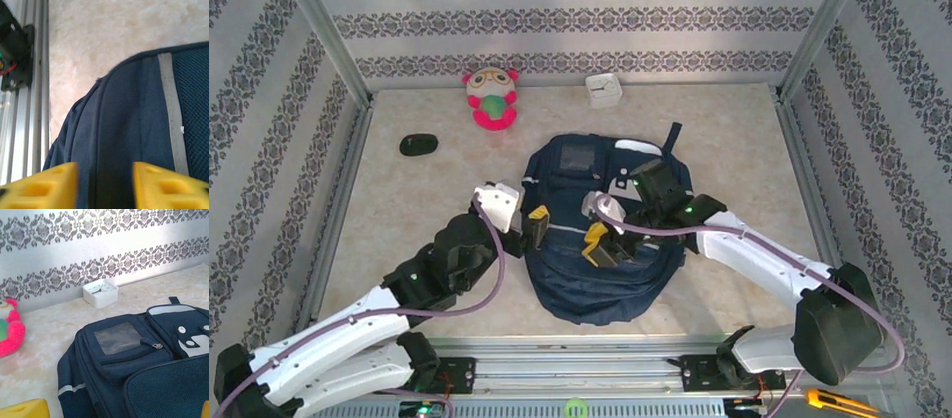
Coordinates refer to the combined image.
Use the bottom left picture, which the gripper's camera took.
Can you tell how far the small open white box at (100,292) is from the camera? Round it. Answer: I'd estimate 24in.
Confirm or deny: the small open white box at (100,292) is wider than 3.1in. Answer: Yes.
